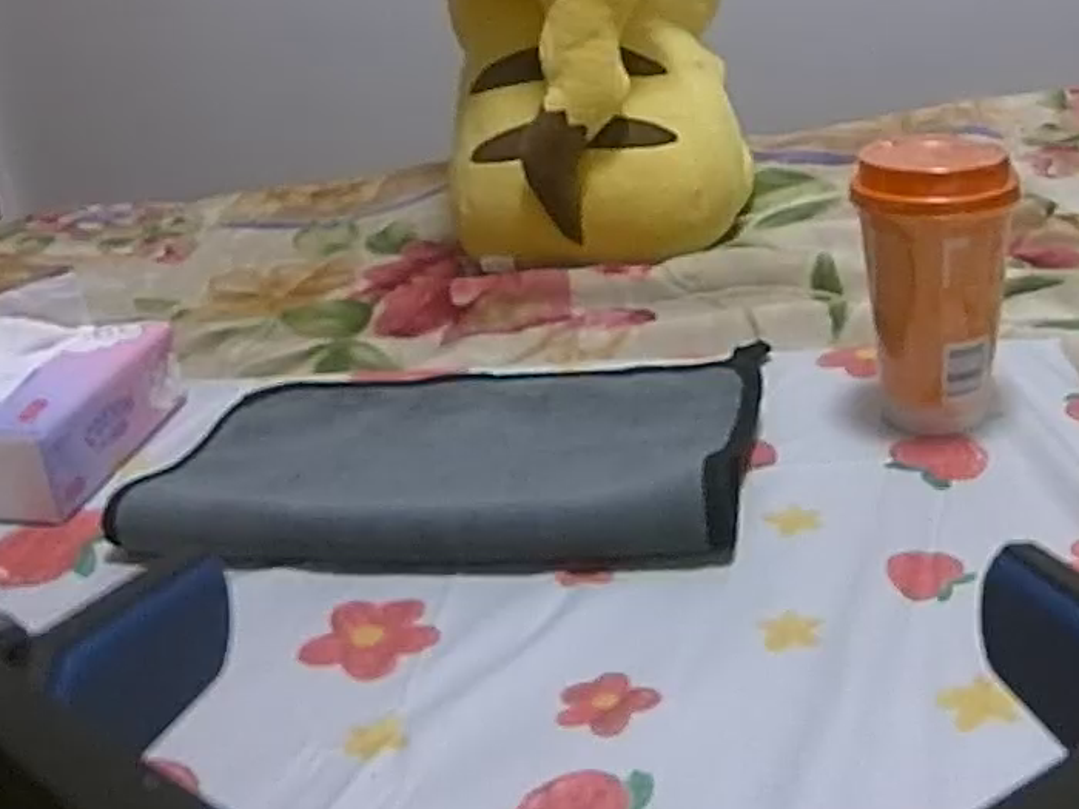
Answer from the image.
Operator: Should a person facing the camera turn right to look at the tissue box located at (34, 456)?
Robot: Yes
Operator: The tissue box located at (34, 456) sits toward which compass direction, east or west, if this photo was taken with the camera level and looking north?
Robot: West
